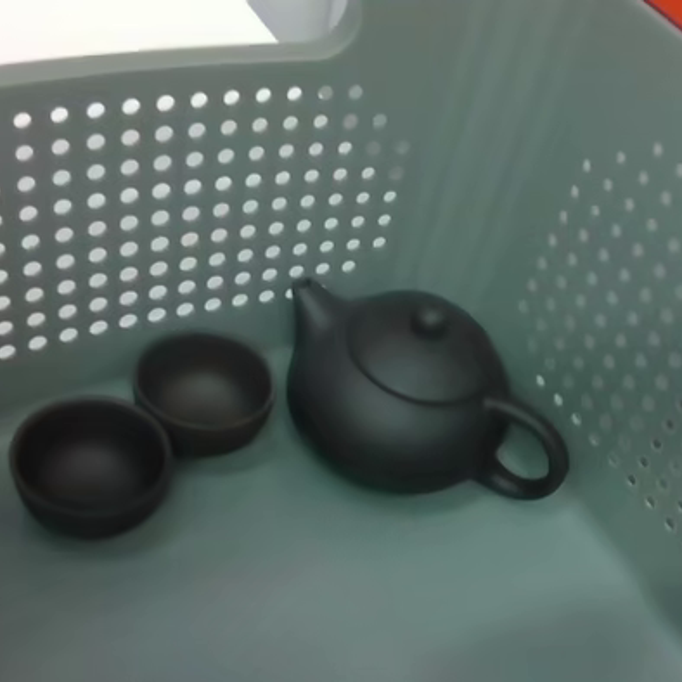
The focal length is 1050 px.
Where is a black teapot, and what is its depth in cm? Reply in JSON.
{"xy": [402, 398], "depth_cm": 36.1}
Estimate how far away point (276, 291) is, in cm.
38.8
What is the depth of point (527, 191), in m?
0.375
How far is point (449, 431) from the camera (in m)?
0.367
